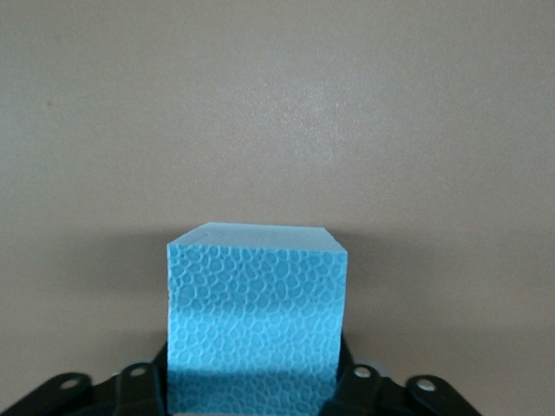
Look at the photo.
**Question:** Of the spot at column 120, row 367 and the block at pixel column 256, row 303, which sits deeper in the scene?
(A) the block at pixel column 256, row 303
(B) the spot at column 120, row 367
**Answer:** (B)

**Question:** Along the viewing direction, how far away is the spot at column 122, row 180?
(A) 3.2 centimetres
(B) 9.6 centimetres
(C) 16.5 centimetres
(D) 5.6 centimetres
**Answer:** (C)

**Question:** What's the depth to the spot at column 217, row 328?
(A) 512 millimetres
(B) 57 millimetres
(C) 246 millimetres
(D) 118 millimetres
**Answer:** (D)

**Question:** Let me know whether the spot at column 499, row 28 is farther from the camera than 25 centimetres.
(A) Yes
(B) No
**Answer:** (B)

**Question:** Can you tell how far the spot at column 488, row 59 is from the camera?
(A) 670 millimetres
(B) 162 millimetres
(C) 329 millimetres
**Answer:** (B)

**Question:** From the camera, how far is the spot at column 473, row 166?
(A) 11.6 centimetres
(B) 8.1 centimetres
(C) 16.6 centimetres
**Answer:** (C)

